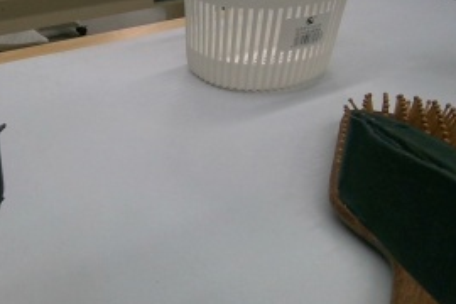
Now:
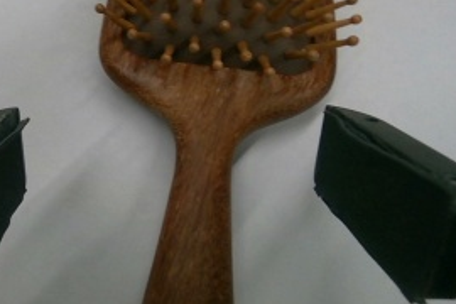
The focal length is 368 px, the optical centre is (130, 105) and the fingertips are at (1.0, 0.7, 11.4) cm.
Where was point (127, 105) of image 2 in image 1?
[344, 237]
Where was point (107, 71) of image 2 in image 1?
[336, 208]
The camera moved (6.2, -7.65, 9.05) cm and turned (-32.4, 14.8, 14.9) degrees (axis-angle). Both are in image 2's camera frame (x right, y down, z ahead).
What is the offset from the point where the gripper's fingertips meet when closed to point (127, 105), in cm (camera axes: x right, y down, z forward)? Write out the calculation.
Match in image 1: (344, 237)
Lens distortion: small
Corrected for the turn = (344, 237) rotated by (32.4, -14.8, -14.9) degrees = (228, -21)
Disparity in y = -21 − 105 = -126 px
Pixels from centre = -21 − 105 = -126 px
Depth = (focal length × move down − pixels from centre × move ahead) ÷ disparity = (368 × (-7.65) − (-126) × 9.05) ÷ (-126) = (-2815.2 − (-1140.3)) ÷ (-126) = -1674.9 ÷ (-126) = 13.3 cm
Right of the camera = (x − centre x) × depth ÷ focal length = (127 − 130) × 13.3 ÷ 368 = -0.1 cm
Down from the camera = (y − centre y) × depth ÷ focal length = (105 − 105) × 13.3 ÷ 368 = 0.0 cm
Offset = (right, down, depth) − fingertips = (-0.1, 0.0, 13.3) − (1.0, 0.7, 11.4) = (-1.1, -0.7, 1.9) cm
Would the fingertips close on that exact spot? no
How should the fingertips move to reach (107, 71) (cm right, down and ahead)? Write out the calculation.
Match in image 1: (336, 208)
Lens distortion: small
Corrected for the turn = (336, 208) rotated by (32.4, -14.8, -14.9) degrees = (220, -46)
Disparity in y = -46 − 71 = -117 px
Pixels from centre = -46 − 105 = -151 px
Depth = (focal length × move down − pixels from centre × move ahead) ÷ disparity = (368 × (-7.65) − (-151) × 9.05) ÷ (-117) = (-2815.2 − (-1366.55)) ÷ (-117) = -1448.65 ÷ (-117) = 12.4 cm
Right of the camera = (x − centre x) × depth ÷ focal length = (107 − 130) × 12.4 ÷ 368 = -0.8 cm
Down from the camera = (y − centre y) × depth ÷ focal length = (71 − 105) × 12.4 ÷ 368 = -1.1 cm
Offset = (right, down, depth) − fingertips = (-0.8, -1.1, 12.4) − (1.0, 0.7, 11.4) = (-1.8, -1.8, 1.0) cm
Would the fingertips close on that exact spot? no
